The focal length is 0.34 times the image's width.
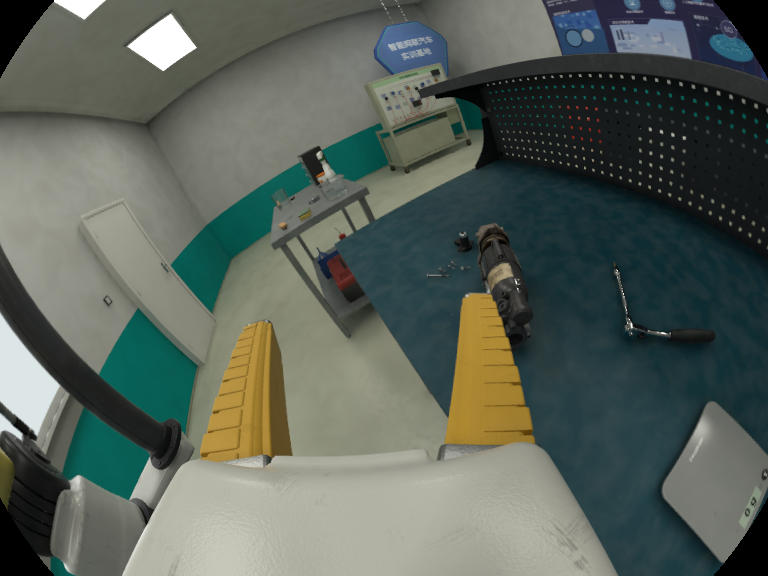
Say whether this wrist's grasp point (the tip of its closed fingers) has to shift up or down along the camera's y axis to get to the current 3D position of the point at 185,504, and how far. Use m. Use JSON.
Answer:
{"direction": "down", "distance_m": 0.018}

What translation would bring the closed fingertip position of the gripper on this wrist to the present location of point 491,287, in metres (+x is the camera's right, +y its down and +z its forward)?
(0.165, -0.026, 0.192)

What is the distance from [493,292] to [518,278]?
0.041m

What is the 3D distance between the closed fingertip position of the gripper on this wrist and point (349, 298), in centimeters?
157.2

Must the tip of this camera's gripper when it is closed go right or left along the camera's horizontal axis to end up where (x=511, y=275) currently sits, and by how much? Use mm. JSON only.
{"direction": "right", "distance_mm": 188}

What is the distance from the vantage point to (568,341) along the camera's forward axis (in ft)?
1.207

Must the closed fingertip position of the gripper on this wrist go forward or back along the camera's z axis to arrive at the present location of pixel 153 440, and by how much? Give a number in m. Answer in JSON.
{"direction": "forward", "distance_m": 0.052}

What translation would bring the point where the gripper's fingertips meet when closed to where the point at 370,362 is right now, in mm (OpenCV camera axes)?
(-72, 429, 1398)

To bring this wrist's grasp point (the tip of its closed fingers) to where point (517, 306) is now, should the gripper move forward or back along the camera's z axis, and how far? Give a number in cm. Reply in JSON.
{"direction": "forward", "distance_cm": 13.4}

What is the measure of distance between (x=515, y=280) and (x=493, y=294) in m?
0.039

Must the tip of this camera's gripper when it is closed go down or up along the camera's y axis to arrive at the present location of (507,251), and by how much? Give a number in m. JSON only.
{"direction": "up", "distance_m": 0.083}

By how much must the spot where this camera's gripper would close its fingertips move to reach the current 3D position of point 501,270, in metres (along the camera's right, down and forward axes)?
(0.180, -0.050, 0.187)

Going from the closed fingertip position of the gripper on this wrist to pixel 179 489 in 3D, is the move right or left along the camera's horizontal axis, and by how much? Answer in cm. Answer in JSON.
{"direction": "left", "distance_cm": 3.2}

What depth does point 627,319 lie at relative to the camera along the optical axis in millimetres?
311

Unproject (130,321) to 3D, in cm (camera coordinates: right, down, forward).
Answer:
(-233.0, 30.8, 161.3)

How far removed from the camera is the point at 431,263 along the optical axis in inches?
27.08

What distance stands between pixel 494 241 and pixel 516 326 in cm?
15.8

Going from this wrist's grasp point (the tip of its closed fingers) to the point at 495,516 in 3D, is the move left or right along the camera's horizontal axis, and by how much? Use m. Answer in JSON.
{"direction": "right", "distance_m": 0.028}

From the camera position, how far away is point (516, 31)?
8.202ft

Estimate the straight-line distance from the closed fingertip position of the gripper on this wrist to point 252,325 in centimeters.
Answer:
7.4
